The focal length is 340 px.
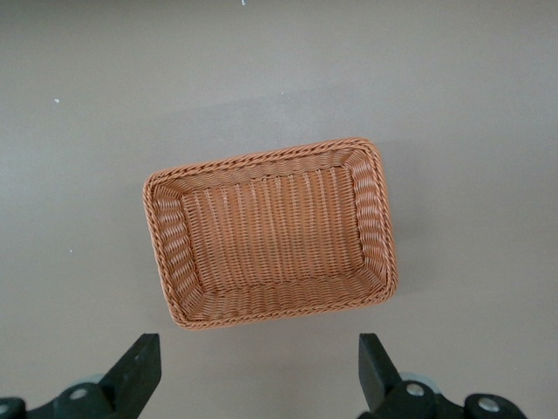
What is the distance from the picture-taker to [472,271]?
21.51 inches

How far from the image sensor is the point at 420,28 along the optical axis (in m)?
0.499

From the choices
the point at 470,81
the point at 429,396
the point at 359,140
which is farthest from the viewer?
the point at 470,81

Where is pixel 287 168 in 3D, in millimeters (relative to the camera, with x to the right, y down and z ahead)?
(8, -67, 511)

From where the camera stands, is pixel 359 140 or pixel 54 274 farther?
pixel 54 274

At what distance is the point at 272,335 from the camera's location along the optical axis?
57.1cm

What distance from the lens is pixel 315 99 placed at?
51.7cm

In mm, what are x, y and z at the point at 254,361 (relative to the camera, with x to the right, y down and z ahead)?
(-47, 255, 579)

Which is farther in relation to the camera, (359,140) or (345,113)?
(345,113)

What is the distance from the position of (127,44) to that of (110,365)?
534mm

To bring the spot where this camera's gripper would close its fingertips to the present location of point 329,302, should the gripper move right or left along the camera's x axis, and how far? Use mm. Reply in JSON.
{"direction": "right", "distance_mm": 81}

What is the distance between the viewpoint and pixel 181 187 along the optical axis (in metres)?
0.517

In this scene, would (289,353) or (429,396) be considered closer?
(429,396)

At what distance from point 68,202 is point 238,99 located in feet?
1.067

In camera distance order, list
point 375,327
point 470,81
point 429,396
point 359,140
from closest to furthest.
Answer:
point 429,396, point 359,140, point 470,81, point 375,327

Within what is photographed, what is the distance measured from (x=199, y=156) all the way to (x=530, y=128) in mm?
514

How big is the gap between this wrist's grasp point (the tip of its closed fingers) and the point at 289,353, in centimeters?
44.7

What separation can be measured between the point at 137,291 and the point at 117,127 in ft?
0.893

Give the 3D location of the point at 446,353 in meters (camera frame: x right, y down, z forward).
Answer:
(0.279, 0.238, 0.567)

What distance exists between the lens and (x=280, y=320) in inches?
22.34

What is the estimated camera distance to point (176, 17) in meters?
0.507

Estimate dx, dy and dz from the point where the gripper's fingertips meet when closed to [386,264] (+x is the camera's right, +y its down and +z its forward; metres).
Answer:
(0.160, 0.010, 0.318)

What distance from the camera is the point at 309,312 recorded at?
1.643 ft

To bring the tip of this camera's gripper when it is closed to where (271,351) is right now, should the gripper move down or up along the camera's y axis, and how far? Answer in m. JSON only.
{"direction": "down", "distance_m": 0.173}

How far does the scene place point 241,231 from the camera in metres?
0.544

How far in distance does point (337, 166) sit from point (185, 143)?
0.242m

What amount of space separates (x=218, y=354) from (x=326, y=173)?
14.09 inches
